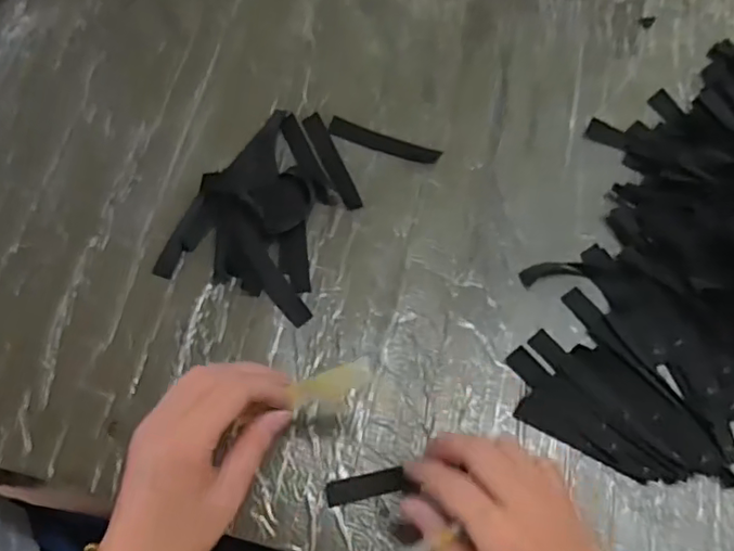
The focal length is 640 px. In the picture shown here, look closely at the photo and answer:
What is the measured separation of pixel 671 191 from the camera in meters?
0.481

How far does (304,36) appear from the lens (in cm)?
55.2

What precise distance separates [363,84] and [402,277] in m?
0.175

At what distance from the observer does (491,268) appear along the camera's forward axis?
0.472 meters

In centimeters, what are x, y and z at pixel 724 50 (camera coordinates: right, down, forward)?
(28.6, -18.1, 55.0)

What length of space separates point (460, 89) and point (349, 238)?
160 millimetres

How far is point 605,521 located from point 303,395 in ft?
0.657

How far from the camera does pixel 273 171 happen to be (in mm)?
495

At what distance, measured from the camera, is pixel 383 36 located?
553 mm

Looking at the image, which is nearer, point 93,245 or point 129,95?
point 93,245

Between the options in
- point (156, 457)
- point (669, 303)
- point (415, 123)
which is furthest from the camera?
point (415, 123)

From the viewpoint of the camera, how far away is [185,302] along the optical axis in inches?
17.64

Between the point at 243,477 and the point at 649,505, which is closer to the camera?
the point at 243,477

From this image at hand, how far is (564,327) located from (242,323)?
0.730 ft

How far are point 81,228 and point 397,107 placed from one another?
265 millimetres

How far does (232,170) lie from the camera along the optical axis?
0.490m

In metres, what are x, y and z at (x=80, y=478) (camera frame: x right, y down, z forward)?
(-0.187, 0.132, 0.397)

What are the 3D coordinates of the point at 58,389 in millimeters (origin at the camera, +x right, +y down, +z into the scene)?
(-212, 78, 418)

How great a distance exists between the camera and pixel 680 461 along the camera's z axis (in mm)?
404

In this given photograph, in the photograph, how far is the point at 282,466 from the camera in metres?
0.404

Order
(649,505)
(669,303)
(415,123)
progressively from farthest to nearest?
1. (415,123)
2. (669,303)
3. (649,505)

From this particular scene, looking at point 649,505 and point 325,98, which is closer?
point 649,505

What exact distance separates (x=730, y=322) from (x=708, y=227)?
0.068 meters
